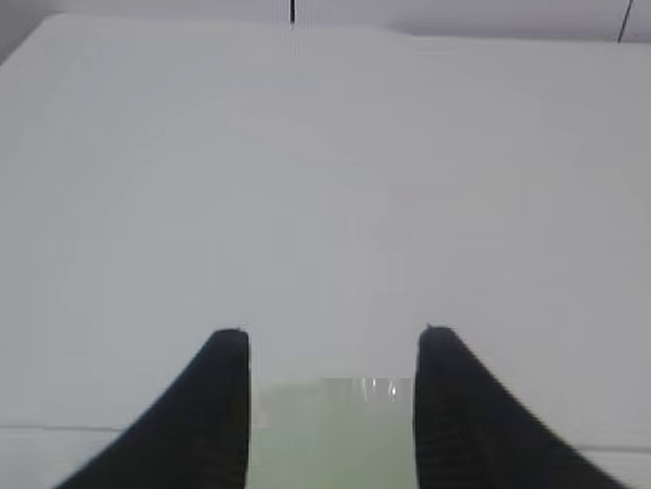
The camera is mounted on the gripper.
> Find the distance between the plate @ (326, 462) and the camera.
33.9 cm
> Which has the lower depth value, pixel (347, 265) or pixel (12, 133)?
pixel (347, 265)
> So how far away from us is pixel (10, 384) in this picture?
41.0 cm
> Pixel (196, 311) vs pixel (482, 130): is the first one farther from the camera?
no
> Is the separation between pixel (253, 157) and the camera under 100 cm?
yes
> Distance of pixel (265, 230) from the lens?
53.1 cm
